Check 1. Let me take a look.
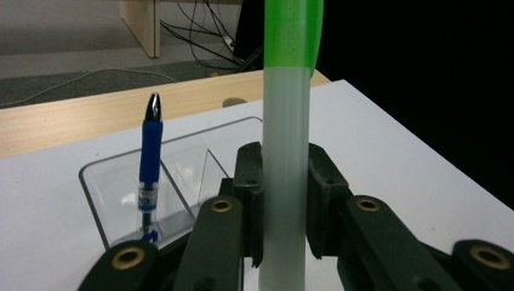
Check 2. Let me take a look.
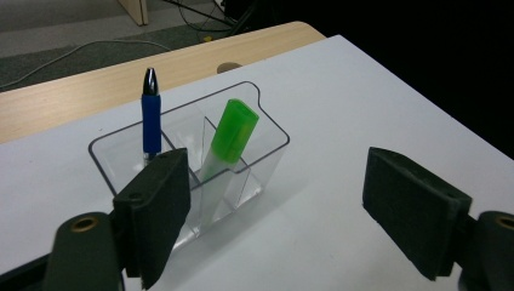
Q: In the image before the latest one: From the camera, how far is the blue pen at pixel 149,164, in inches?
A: 6.1 inches.
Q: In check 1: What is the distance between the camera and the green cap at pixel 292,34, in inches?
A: 2.9 inches.
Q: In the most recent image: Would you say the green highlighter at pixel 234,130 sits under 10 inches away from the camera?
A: Yes.
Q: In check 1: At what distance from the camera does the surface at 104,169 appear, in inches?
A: 6.0 inches.
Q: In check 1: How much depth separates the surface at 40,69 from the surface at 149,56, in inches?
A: 12.7 inches.
